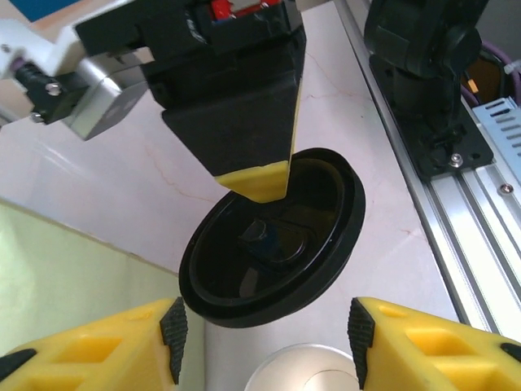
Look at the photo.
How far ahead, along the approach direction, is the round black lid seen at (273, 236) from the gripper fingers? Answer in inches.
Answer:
roughly 2.6 inches
